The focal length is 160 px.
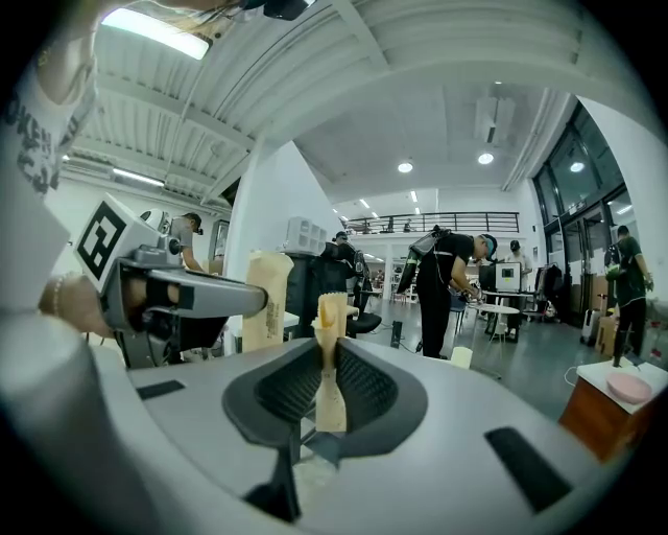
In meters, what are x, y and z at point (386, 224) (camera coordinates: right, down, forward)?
(2.385, -1.834, 6.696)

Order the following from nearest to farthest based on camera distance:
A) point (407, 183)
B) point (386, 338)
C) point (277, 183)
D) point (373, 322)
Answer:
point (373, 322), point (386, 338), point (277, 183), point (407, 183)

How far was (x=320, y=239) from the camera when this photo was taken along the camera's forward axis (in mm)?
3582

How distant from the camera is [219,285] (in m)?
0.114

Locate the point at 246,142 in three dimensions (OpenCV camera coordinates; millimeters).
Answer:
(-1130, -1607, 1601)

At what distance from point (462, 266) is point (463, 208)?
5.840 meters

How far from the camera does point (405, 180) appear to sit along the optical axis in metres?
5.842

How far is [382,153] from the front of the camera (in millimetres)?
5056

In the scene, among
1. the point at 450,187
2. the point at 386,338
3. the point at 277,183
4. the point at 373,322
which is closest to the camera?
the point at 373,322

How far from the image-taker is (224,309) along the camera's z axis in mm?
117

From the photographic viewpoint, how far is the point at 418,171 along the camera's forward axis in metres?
5.391

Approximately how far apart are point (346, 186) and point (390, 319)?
6.295 m

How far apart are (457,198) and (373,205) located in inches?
146.10

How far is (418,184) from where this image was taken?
18.456ft

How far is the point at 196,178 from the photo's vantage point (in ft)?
7.609

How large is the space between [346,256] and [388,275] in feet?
15.027

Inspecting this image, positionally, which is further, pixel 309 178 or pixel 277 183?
pixel 309 178

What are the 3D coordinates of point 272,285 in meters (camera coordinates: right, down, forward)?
(-0.061, 0.021, 0.154)

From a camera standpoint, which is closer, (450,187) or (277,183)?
(277,183)

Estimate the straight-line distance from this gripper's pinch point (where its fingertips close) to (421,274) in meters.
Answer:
1.428

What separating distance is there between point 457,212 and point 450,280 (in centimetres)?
557.5

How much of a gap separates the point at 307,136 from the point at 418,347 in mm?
6788

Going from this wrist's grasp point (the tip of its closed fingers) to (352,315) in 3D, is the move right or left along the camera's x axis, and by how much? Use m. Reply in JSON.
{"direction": "right", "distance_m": 0.184}

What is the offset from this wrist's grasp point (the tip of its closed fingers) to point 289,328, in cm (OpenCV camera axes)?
(-29.8, 39.2, 93.5)

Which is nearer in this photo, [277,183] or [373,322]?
[373,322]

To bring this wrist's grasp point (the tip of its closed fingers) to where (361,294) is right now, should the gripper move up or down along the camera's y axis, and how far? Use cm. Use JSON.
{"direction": "down", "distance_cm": 26.4}

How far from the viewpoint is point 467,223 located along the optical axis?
4.632 metres
